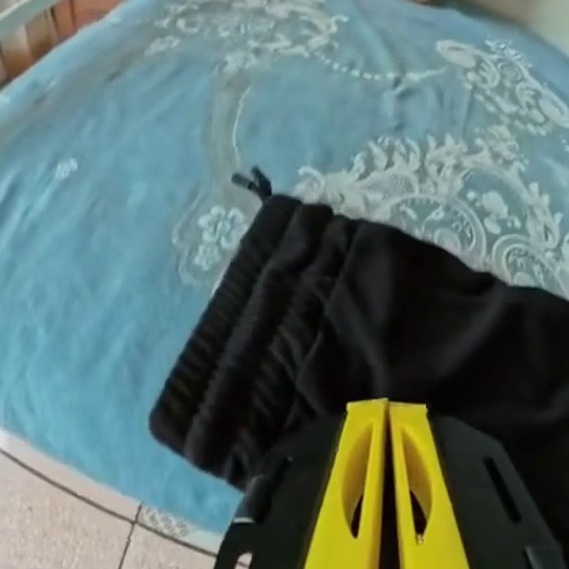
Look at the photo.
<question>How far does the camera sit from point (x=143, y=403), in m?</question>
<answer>About 0.268 m</answer>
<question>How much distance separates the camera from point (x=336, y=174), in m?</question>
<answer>About 0.401 m</answer>
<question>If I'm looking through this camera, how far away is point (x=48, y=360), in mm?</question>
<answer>About 284 mm</answer>
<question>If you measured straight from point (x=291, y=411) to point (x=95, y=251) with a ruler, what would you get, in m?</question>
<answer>About 0.234 m</answer>
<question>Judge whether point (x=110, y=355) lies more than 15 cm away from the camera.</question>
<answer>Yes</answer>
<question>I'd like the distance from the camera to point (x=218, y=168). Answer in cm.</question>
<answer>About 39.3 cm</answer>
